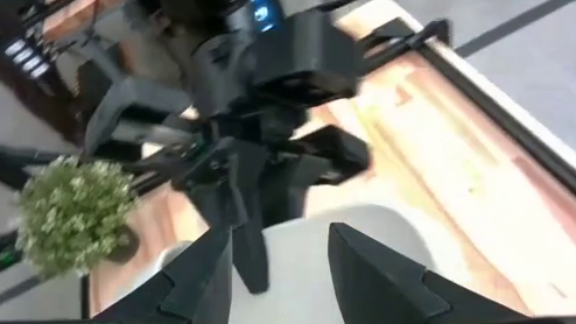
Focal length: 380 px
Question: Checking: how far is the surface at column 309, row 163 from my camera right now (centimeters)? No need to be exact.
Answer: 23 cm

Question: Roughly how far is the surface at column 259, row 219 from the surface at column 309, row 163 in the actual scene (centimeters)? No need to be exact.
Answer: 5 cm

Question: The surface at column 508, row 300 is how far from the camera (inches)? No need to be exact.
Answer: 18 in

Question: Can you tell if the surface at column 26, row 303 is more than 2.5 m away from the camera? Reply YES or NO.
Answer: NO

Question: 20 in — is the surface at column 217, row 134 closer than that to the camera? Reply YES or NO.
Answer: YES

